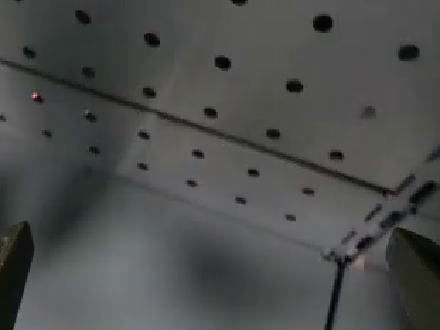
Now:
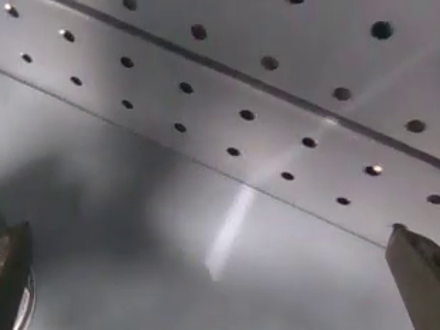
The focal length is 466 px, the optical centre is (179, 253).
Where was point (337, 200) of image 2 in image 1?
[190, 184]
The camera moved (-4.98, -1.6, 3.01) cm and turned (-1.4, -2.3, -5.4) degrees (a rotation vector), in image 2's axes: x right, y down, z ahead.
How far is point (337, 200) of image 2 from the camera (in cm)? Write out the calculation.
Match in image 1: (190, 184)
Lens distortion: small
With the camera's turn undone = (190, 184) rotated by (1.4, 2.3, 5.4) degrees = (216, 174)
Disparity in x = 216 - 337 = -121 px
Pixels from centre = 216 - 179 = 37 px
Depth = (focal length × move right - pixels from centre × move ahead) / disparity = (466 × (-4.98) - 37 × 3.01) / (-121) = (-2320.68 - 111.37) / (-121) = -2432.05 / (-121) = 20.1 cm
